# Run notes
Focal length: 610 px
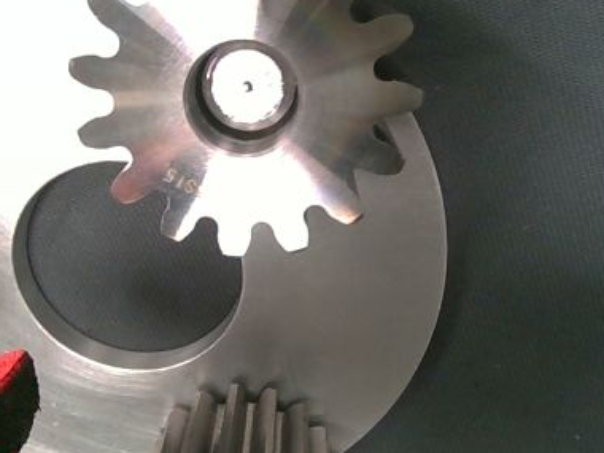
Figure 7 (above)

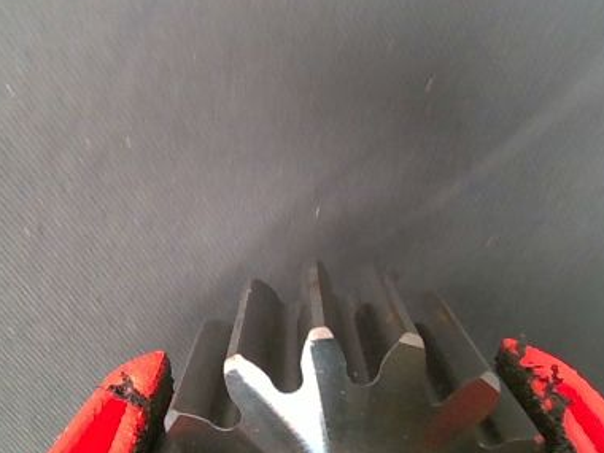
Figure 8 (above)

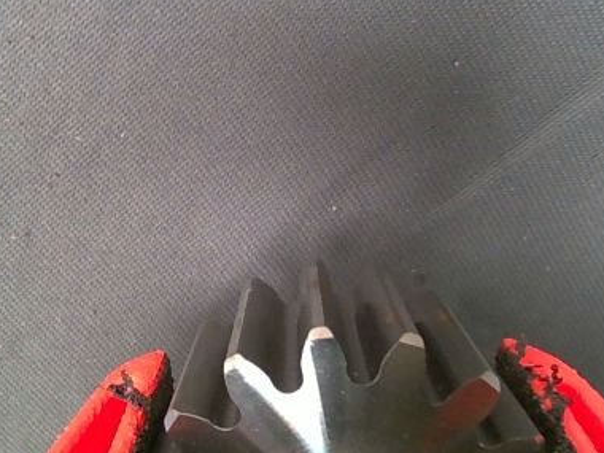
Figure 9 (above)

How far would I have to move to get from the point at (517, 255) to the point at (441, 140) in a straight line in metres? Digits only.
0.029
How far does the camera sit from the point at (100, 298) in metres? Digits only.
0.123
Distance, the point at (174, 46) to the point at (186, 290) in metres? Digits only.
0.048
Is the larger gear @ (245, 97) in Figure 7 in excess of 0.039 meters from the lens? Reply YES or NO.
YES
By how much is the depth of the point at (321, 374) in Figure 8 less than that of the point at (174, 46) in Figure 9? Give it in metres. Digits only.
0.036
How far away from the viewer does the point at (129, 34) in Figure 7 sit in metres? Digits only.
0.081
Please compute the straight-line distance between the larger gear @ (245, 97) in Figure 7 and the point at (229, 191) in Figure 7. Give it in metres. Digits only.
0.014
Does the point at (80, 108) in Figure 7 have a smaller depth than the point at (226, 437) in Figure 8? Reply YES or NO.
NO
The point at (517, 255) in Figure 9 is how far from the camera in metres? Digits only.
0.125
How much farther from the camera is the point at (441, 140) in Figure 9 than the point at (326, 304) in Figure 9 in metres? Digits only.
0.034
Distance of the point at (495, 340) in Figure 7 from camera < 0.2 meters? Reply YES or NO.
YES
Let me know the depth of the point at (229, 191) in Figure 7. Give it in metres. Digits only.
0.090
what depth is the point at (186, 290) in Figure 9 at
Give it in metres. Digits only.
0.123
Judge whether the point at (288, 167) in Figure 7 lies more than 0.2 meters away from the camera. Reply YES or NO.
NO
